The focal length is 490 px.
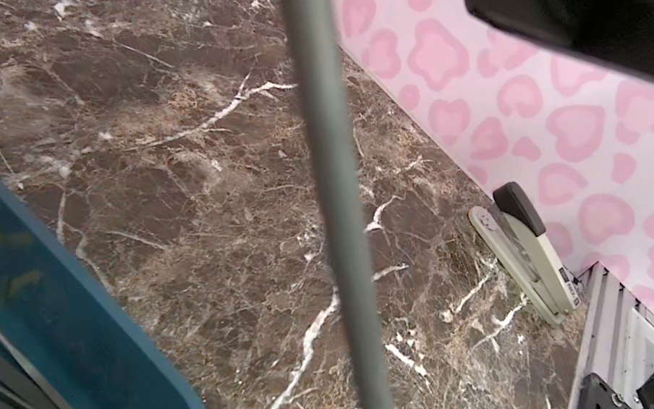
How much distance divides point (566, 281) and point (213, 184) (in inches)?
14.24

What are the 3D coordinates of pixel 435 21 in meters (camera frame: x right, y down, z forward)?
(0.151, -0.232, 0.665)

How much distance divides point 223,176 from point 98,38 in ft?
0.499

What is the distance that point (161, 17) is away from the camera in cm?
50.0

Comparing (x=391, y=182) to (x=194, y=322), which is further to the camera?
(x=391, y=182)

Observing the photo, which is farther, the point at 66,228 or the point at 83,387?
the point at 66,228

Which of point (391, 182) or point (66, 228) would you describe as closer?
point (66, 228)

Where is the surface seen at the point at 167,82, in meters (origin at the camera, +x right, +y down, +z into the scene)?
(-0.131, -0.095, 0.447)

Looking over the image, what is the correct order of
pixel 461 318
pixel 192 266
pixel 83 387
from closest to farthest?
pixel 83 387 < pixel 192 266 < pixel 461 318

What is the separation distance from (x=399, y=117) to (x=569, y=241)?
0.300 m

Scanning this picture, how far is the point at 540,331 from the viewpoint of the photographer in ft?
1.553

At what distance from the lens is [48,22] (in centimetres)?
42.6

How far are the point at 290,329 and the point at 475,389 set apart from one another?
167 millimetres

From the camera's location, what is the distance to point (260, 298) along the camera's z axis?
13.76 inches

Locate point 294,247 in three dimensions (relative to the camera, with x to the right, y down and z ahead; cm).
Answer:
(-2.3, 3.3, 39.3)

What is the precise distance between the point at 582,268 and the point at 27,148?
0.645 meters

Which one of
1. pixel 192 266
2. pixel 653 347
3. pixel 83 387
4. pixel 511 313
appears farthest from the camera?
pixel 653 347

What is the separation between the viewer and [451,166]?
597 mm

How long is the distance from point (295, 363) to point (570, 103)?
48.5 centimetres

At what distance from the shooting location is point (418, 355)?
1.247 ft

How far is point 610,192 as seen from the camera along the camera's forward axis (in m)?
0.601

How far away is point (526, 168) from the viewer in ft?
2.151

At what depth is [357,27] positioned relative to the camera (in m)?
0.733
